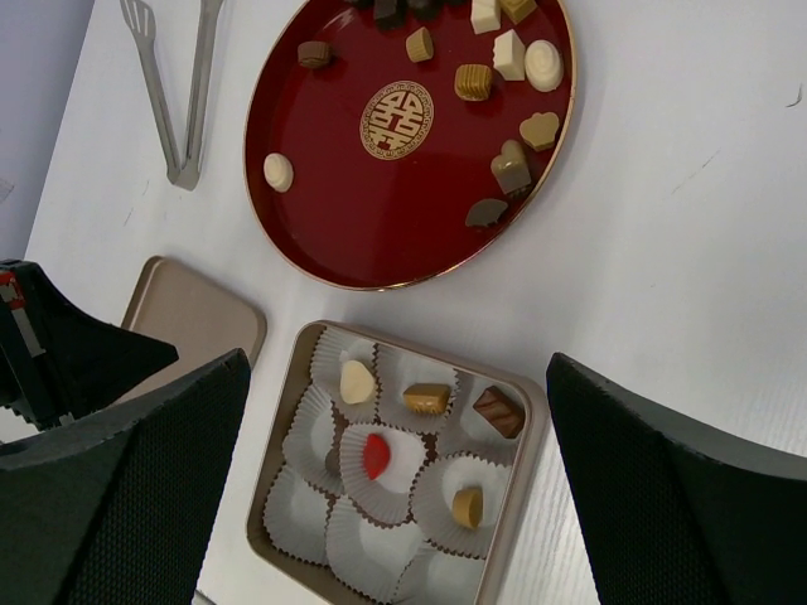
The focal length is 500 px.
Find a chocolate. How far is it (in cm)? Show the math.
Position in the image: (497, 409)
Edge pixels: (490, 424), (512, 401)
Apparent span = sqrt((512 - 490)^2 + (424 - 401)^2) = 32 px
Real span: about 2.2 cm
Distance = focal length * real span / apparent span = 500 * 2.2 / 32 = 34.4 cm
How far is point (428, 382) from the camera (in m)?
0.38
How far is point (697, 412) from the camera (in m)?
0.30
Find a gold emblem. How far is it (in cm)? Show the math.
Position in the image: (399, 116)
Edge pixels: (367, 150), (426, 91)
Apparent span = sqrt((426 - 367)^2 + (150 - 91)^2) = 83 px
Real span: about 6.9 cm
Distance = focal length * real span / apparent span = 500 * 6.9 / 83 = 41.6 cm
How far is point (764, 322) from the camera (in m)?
0.29
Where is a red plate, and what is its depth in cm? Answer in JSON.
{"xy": [366, 221], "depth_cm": 42.2}
